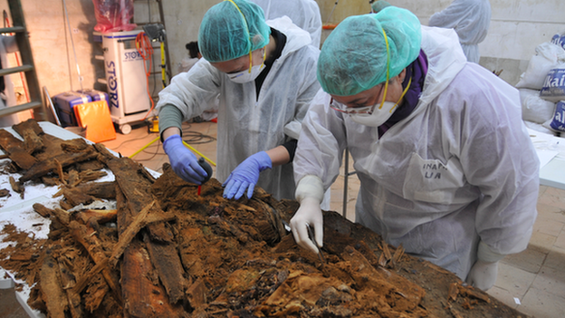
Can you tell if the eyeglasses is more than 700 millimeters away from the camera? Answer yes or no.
Yes.

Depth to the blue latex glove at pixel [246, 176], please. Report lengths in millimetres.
~1341 millimeters.

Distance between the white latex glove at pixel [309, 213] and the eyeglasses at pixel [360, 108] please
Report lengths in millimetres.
~306 millimeters.

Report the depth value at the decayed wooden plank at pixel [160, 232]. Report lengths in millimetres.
~1087 millimeters.

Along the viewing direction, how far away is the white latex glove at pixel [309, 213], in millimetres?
~1107 millimeters.

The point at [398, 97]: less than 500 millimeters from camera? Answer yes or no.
No.

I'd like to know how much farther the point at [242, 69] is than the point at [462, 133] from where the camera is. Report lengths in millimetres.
~358 millimeters.

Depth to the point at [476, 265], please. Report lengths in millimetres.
~1205 millimeters.

